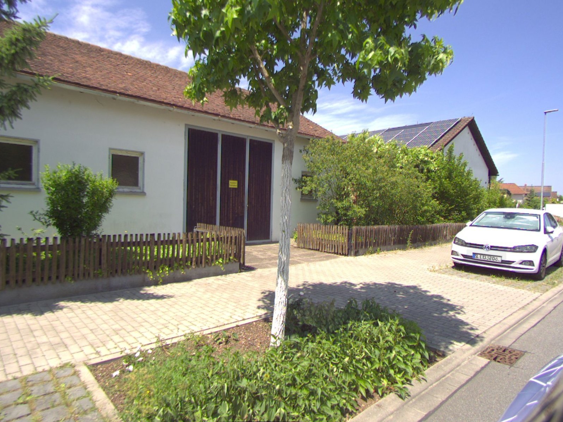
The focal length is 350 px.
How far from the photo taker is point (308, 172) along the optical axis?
12.5 m

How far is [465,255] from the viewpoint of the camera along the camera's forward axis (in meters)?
8.13

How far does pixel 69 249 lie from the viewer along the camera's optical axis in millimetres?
4718

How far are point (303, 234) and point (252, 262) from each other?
119 inches

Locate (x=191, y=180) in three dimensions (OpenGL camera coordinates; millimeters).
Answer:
(-2416, 785, -9258)

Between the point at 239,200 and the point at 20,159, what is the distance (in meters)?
5.44

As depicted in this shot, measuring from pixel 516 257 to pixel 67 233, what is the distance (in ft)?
27.8

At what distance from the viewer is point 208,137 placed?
954 centimetres

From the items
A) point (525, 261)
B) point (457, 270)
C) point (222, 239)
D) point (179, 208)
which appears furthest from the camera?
point (179, 208)

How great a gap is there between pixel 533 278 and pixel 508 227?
1.20m

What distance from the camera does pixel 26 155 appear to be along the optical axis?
6.75 meters

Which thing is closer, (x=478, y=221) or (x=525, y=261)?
(x=525, y=261)

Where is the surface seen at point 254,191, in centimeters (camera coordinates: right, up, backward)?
(-85, 58, -1075)

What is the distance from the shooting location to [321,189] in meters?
12.9

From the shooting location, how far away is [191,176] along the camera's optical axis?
9.26 meters

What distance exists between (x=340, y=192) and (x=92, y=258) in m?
7.65

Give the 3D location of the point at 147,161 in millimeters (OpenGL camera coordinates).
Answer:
(-3300, 1171, -8419)

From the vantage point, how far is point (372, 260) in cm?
892

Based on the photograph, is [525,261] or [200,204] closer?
[525,261]

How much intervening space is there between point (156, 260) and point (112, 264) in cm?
81

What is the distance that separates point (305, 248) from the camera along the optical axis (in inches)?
418

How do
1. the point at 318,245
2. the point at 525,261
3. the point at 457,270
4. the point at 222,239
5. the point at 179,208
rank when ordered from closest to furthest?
the point at 222,239 → the point at 525,261 → the point at 457,270 → the point at 179,208 → the point at 318,245

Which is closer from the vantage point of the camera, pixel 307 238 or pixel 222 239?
pixel 222 239
